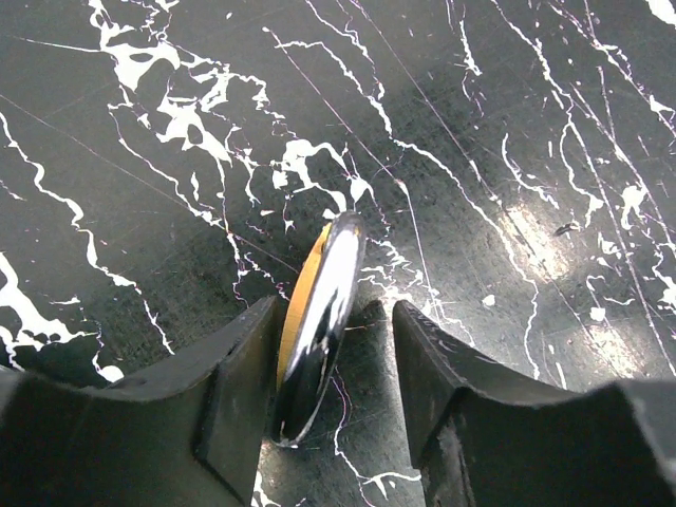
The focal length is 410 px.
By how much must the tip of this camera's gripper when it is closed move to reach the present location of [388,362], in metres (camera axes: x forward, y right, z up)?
(0.022, 0.022, -0.024)

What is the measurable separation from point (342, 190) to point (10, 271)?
141 millimetres

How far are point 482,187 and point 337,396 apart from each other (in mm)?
110

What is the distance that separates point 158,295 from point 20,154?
0.085 metres

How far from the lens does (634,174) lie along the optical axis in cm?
18.7

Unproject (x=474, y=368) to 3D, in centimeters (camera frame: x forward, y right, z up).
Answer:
(8.6, 2.8, -2.3)

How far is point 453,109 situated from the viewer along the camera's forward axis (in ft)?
0.608

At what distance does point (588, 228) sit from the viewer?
0.599 feet

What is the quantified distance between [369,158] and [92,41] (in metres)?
0.133

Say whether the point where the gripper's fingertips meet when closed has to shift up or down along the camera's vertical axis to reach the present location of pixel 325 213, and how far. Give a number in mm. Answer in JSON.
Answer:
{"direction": "up", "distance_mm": 38}

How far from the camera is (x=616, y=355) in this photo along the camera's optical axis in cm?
17.7

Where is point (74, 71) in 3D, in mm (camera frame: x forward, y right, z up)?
(178, -116, 81)

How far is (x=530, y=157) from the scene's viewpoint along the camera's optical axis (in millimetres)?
185

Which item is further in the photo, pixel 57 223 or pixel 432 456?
pixel 57 223

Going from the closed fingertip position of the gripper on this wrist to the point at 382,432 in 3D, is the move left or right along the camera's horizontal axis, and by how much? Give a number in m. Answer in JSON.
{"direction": "right", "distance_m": 0.020}

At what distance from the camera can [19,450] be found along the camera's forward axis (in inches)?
1.34

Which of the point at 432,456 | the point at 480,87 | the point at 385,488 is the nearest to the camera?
the point at 432,456

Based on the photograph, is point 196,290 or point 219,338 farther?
point 196,290

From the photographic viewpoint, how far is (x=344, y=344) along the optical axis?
0.560 ft

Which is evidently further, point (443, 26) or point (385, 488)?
point (443, 26)

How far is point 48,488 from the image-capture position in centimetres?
3.7

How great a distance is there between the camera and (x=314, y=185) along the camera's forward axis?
7.00 inches

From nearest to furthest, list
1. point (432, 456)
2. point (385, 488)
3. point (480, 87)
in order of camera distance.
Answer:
point (432, 456), point (385, 488), point (480, 87)

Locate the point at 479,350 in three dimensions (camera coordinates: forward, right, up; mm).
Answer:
(174, 59, -39)

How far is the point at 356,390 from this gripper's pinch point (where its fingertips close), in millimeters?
41

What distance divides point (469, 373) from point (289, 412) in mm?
60

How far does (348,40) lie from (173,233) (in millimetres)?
116
